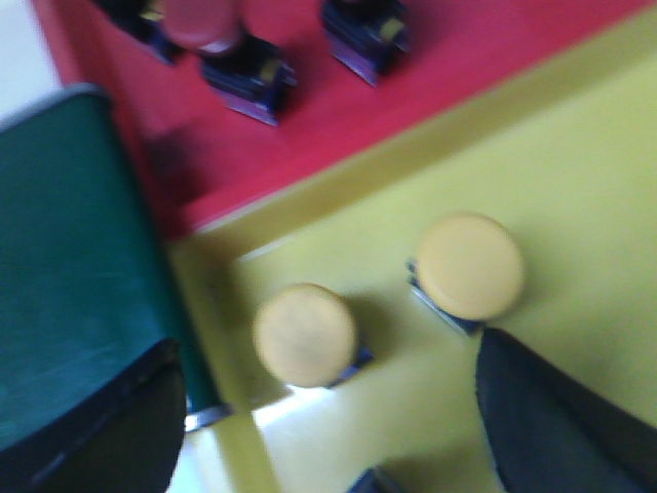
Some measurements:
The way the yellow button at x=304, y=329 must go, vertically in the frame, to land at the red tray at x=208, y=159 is up.
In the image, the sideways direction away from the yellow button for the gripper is right.
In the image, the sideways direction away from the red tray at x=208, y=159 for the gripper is right.
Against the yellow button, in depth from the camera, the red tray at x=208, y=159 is farther.
